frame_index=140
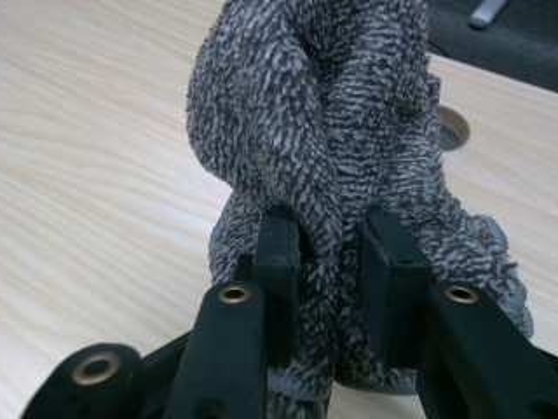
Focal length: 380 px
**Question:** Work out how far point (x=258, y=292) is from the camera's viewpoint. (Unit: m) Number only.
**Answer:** 0.070

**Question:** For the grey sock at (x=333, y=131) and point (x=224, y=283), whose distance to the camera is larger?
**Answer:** grey sock at (x=333, y=131)

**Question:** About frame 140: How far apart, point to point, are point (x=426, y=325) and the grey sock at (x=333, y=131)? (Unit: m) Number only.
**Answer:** 0.050

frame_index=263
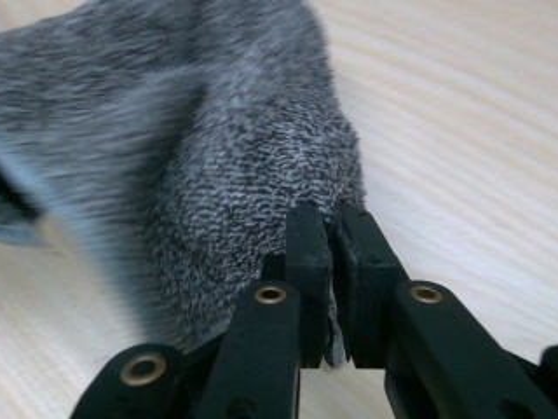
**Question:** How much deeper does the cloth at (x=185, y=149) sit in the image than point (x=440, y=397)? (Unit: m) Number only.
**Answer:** 0.055

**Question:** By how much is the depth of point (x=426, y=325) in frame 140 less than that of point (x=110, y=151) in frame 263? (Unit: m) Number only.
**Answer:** 0.022

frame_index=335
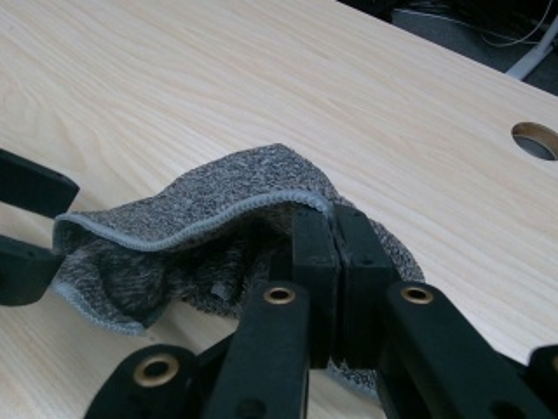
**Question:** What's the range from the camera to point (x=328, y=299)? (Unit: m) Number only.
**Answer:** 0.078

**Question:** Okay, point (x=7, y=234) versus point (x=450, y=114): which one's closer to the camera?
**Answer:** point (x=7, y=234)

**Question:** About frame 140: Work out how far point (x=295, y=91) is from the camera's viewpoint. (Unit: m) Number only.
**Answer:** 0.086

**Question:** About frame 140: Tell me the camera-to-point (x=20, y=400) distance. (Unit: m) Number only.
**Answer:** 0.197

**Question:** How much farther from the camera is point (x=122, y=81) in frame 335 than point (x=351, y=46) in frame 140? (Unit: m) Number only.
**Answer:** 0.241

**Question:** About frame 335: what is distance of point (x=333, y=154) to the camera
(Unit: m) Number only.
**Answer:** 0.299

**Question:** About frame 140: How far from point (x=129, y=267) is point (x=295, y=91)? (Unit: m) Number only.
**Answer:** 0.186

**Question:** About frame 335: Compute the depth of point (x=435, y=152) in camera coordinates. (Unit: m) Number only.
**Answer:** 0.308

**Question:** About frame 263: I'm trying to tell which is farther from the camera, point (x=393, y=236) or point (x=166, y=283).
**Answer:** point (x=393, y=236)

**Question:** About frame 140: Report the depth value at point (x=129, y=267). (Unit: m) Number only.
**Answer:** 0.234

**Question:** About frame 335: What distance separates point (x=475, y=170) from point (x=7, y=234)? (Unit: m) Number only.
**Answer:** 0.334

